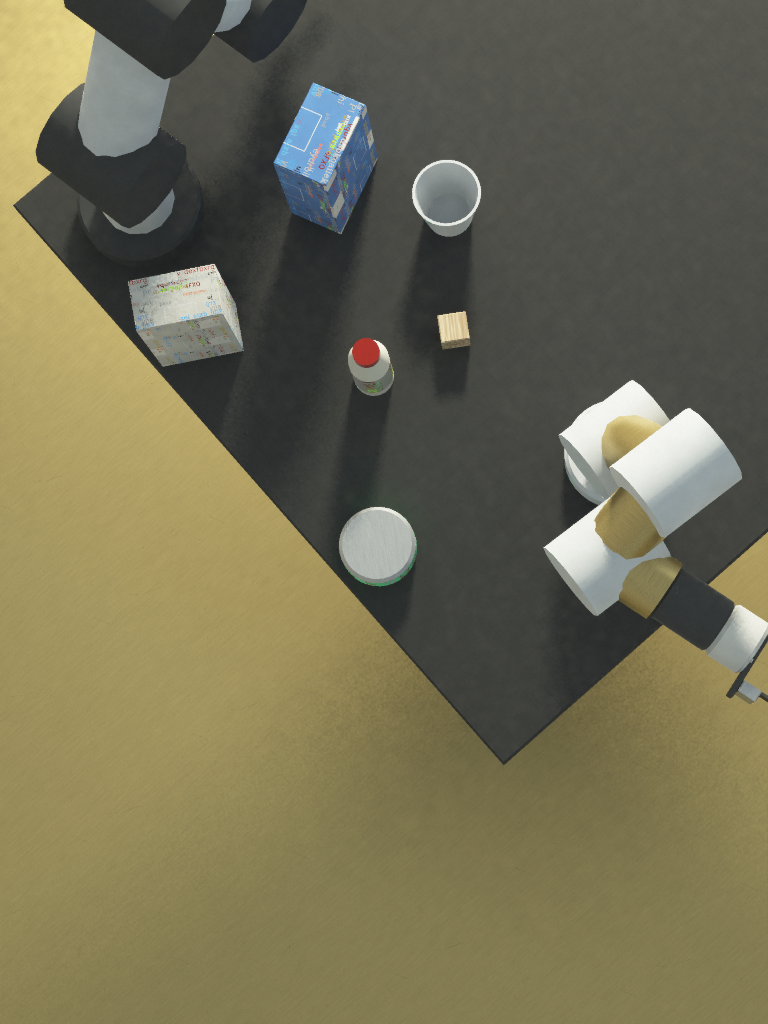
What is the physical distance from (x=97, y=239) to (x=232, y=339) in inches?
8.05

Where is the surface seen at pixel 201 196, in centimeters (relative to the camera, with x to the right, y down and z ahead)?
(-20.9, -36.1, 241.3)

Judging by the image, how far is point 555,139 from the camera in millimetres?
2421

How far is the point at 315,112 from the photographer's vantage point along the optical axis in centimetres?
226.3

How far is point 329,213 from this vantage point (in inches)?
92.62

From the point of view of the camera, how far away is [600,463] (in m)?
2.217

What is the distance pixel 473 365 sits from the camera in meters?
2.384

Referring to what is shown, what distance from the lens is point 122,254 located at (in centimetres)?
239.8

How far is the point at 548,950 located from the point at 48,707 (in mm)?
842

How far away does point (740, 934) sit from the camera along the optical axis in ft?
10.183

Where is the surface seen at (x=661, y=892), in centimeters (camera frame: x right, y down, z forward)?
(41.1, 56.3, 312.2)

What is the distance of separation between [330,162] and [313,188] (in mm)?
42

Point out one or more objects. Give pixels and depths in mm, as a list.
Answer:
- can [378,546]: 2321 mm

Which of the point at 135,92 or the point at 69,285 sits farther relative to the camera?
the point at 69,285

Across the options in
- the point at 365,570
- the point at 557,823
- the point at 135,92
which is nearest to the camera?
the point at 135,92

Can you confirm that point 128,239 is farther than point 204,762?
No

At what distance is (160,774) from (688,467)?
4.532ft

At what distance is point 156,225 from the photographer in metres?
2.392
